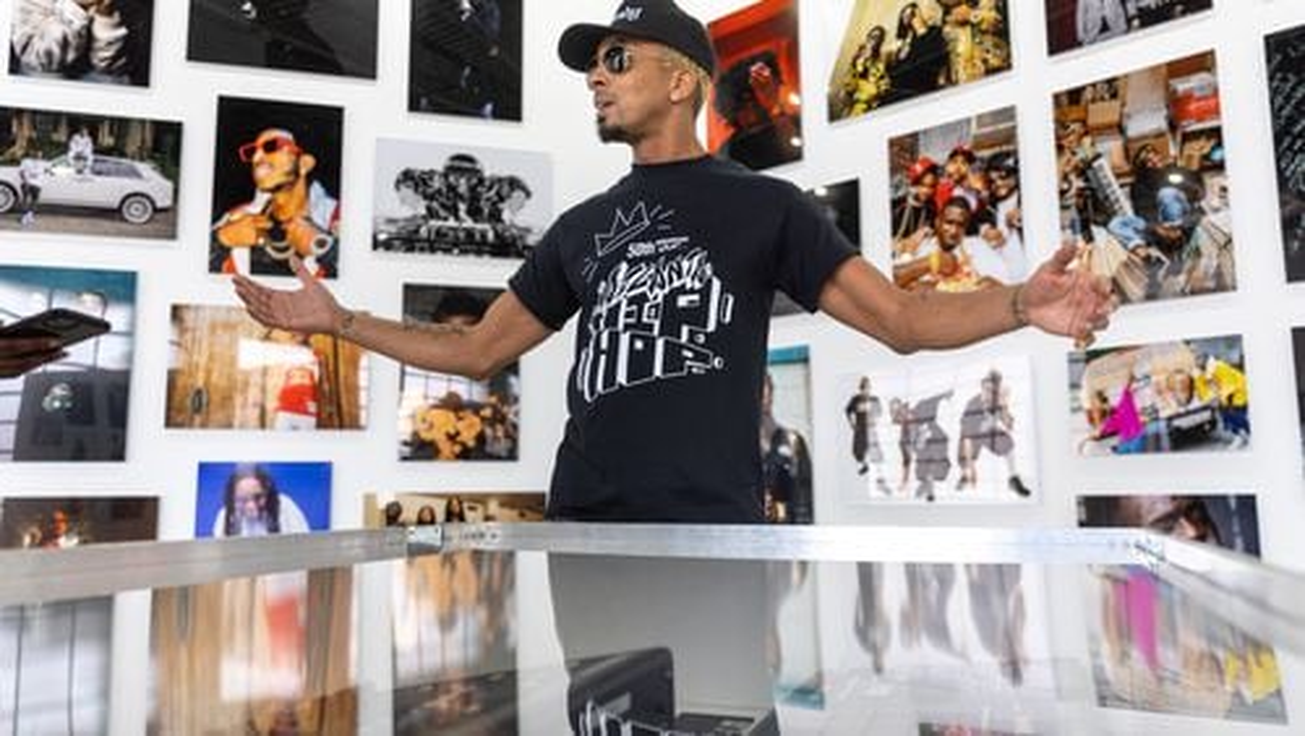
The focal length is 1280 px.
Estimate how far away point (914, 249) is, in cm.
344.3
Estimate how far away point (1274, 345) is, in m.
2.842
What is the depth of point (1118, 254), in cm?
307.3
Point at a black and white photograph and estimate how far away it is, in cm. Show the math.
Location: (460, 199)
Opposite edges: (374, 194), (552, 204)
Span in pixels = sqrt((552 - 374)^2 + (204 - 194)^2) = 178 px
Actual span: about 56.1 cm
Depth = focal length * actual span / span in pixels = 1280 * 56.1 / 178 = 403.4 cm
